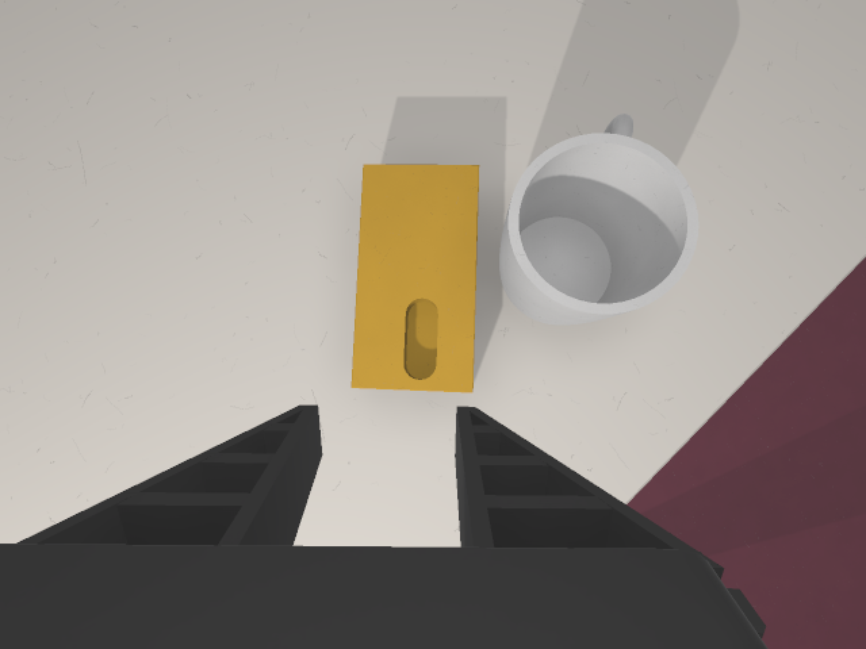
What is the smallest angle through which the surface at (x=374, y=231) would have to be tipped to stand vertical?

90°

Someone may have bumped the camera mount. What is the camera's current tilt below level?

83°

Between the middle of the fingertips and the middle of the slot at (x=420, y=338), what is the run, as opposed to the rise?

33 mm

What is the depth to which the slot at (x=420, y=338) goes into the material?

13 mm

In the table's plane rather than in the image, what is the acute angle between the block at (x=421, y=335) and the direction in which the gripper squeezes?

88°

